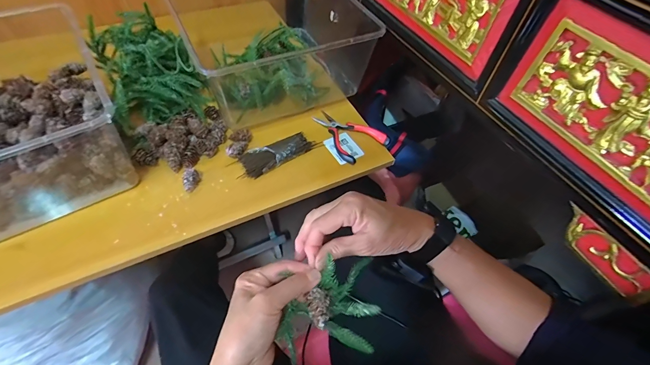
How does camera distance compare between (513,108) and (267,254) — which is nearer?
(513,108)

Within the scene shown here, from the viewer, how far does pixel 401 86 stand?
32.78 inches

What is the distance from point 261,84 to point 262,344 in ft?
1.402

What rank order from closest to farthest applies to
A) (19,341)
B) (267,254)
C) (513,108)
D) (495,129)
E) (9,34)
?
(513,108) → (495,129) → (19,341) → (9,34) → (267,254)

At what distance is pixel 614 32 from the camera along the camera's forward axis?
0.257 metres

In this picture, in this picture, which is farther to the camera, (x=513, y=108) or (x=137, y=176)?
(x=137, y=176)

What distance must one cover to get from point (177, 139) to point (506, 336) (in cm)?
49.8

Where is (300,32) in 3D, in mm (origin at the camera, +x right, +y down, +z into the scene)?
(-56, -347, 726)

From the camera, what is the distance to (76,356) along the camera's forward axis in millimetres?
618

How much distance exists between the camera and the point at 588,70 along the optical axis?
0.936 ft

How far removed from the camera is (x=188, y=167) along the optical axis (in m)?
0.486

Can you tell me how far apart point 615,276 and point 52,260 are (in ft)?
2.188

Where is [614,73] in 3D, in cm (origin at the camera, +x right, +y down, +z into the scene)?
(25.0, -9.4, 27.1)

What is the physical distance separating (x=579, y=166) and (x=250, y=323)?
1.178 ft

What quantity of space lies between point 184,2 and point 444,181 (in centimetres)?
88.1

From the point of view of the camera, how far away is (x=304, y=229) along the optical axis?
1.097ft

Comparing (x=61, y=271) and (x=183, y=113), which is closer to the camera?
(x=61, y=271)

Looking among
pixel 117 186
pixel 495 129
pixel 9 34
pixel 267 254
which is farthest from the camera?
pixel 267 254

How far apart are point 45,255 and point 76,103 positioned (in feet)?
0.710

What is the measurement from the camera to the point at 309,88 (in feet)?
1.952

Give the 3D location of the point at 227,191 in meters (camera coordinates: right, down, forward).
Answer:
(-0.146, 0.014, 0.472)

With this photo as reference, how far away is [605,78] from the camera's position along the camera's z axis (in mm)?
279

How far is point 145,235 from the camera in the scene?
42.4 centimetres
